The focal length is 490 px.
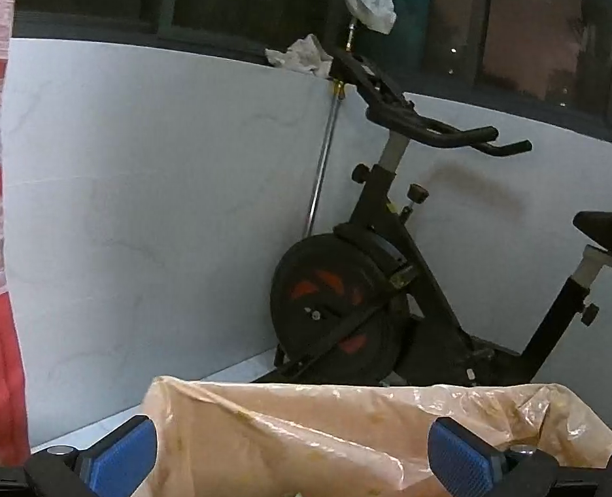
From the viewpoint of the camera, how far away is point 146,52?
1.053 meters

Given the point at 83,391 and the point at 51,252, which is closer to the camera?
the point at 51,252

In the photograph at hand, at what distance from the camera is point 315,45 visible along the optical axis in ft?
5.001

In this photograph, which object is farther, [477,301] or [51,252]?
[477,301]

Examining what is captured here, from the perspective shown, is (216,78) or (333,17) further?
(333,17)

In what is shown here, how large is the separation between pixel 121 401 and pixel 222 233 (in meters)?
0.564

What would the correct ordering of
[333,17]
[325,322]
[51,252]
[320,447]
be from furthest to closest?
[333,17] → [325,322] → [51,252] → [320,447]

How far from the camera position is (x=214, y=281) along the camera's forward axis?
1.428 m

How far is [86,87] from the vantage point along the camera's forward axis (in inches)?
37.41

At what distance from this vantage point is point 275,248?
160.2cm

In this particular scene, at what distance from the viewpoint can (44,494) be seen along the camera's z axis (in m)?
0.071

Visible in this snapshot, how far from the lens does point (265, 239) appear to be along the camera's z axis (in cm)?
155.5

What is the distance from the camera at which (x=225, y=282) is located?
1.468m

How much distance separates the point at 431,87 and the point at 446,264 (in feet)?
1.931

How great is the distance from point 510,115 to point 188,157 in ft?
2.988

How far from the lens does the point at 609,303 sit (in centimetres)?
113.2

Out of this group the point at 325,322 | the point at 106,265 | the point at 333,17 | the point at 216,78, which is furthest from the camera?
the point at 333,17

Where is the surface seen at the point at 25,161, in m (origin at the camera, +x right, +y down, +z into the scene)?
(-0.571, -0.195, 0.876)

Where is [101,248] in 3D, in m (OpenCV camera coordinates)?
(-0.486, -0.009, 1.092)

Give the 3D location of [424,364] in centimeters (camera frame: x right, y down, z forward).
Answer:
(32.4, 30.9, 127.0)

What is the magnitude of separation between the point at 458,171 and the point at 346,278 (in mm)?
480

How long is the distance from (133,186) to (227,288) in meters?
0.485

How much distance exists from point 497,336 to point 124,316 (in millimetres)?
1066
